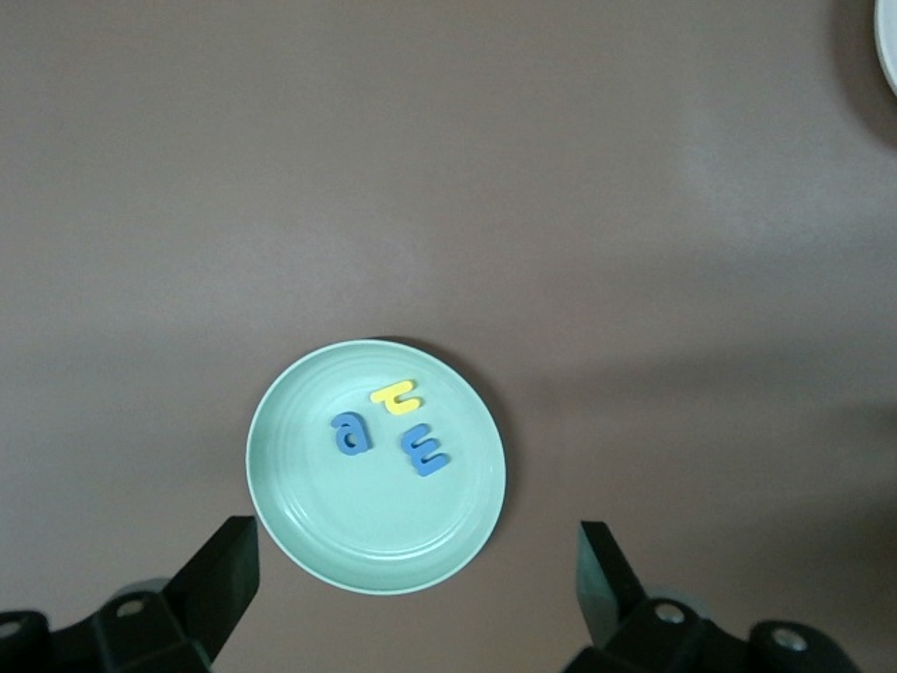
Side offset from my fingertips to the green plate at x=372, y=526? (in inches) Use signs: + is right.
Answer: -2.2
Distance the end effector must still advance to come level with the green plate at x=372, y=526? (in inches)
Answer: 10.3
